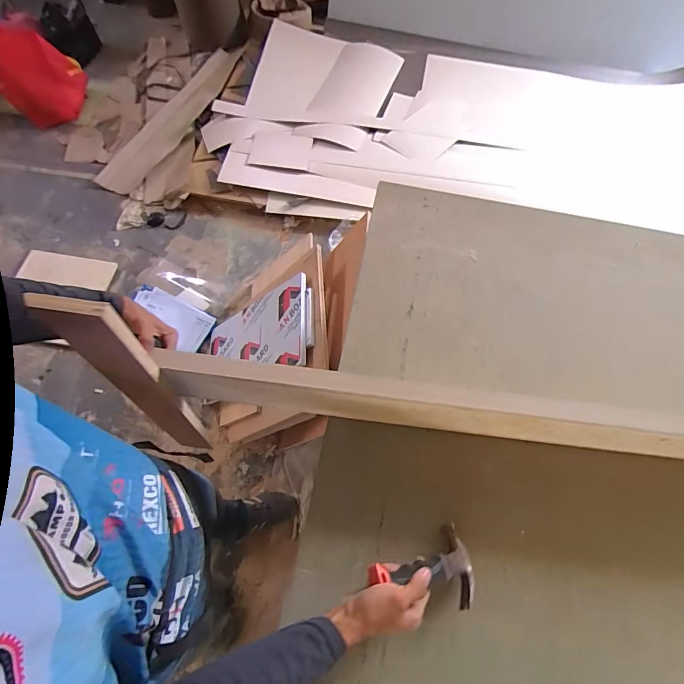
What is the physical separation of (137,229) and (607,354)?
1.76 metres

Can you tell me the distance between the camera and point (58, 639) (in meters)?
0.25

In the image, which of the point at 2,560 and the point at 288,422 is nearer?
the point at 2,560

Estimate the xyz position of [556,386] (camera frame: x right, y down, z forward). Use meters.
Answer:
(0.371, 0.077, 0.686)

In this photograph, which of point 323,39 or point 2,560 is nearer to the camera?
point 2,560

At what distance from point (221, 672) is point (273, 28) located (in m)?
2.66

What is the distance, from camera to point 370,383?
0.58m

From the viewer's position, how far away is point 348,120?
6.099 ft

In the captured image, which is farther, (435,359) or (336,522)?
(435,359)

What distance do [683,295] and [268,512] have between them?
1.19 m

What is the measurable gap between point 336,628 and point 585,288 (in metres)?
0.74

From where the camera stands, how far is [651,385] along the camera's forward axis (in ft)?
2.22

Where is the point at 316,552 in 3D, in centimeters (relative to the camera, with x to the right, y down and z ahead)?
(-3.6, 30.5, 57.2)

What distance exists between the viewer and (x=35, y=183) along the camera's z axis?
1.75 meters

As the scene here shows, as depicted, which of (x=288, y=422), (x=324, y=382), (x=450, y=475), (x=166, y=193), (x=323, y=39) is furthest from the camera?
(x=323, y=39)

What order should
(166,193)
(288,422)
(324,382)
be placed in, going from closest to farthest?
(324,382), (288,422), (166,193)

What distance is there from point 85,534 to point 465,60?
2.60 meters

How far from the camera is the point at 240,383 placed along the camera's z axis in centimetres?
58.0

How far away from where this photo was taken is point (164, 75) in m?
2.11

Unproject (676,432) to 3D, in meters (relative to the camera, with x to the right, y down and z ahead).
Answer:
(0.477, 0.129, 0.565)

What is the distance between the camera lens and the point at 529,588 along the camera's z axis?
57.0 centimetres

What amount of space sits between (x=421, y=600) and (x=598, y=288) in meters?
0.66

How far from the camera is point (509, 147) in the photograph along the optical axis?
1.90 m
